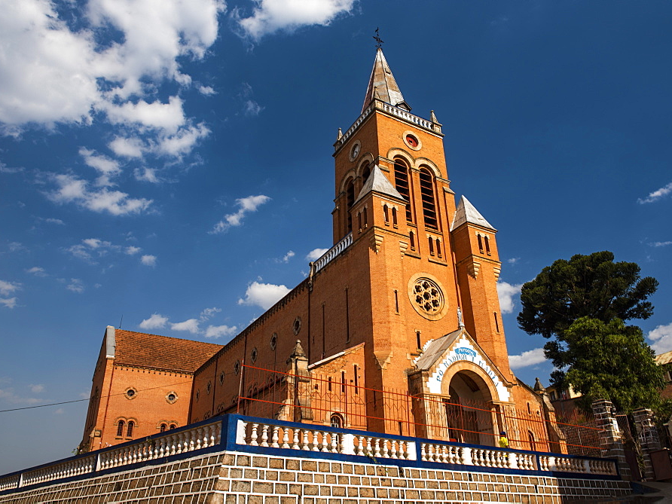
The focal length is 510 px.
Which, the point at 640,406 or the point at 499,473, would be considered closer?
the point at 499,473

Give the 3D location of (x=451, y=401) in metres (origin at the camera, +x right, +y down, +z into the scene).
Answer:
(5.19, 6.70, 23.20)

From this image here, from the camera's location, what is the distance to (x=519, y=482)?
15490mm

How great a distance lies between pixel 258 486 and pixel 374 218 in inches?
627

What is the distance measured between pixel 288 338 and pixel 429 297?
965 centimetres

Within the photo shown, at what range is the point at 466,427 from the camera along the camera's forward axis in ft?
75.9

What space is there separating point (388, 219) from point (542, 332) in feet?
59.8

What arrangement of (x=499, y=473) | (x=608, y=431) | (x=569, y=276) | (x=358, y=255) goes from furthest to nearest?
(x=569, y=276) → (x=358, y=255) → (x=608, y=431) → (x=499, y=473)

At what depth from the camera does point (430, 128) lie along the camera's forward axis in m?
33.3

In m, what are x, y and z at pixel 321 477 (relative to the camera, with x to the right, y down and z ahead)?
(-0.33, 5.11, 11.63)

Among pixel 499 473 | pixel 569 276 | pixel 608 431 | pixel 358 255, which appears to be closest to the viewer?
pixel 499 473

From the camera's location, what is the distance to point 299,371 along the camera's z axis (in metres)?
20.1

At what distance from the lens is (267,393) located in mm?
24566

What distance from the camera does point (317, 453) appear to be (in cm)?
1181

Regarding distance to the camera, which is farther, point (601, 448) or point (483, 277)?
point (483, 277)

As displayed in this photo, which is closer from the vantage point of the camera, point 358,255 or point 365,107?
point 358,255

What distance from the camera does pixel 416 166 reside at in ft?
101

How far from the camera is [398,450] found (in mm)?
13558

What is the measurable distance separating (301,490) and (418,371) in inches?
427

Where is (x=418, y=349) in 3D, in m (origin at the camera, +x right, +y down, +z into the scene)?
(3.76, 4.44, 23.55)

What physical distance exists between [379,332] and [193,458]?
12.5m

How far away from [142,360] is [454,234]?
31.6 metres

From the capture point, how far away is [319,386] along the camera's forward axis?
69.3 ft
